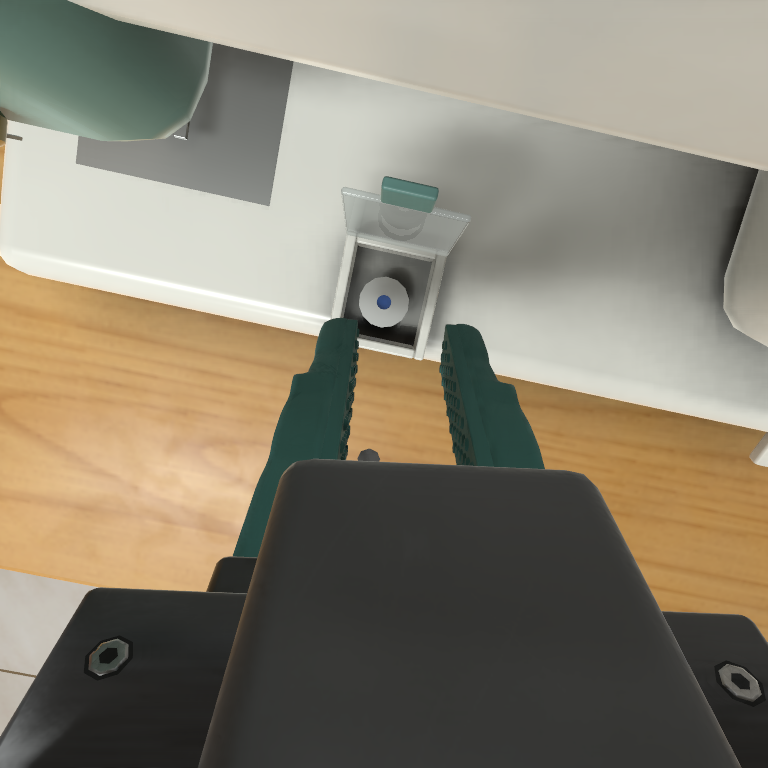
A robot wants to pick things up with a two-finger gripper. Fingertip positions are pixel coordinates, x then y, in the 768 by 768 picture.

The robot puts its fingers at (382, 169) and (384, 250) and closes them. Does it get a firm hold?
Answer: Yes

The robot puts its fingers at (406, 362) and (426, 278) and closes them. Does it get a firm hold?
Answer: No

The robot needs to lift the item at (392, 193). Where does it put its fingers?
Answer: [[379, 251], [402, 161]]

